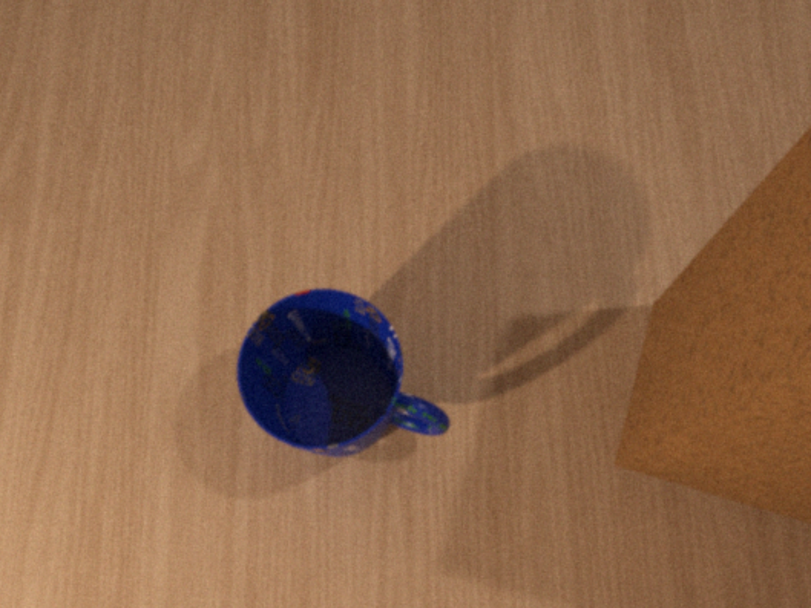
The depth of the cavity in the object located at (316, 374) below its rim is 0.078m.
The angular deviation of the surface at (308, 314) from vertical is 5 degrees.
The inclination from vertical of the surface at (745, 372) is 0 degrees.
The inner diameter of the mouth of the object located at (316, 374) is 0.077m.
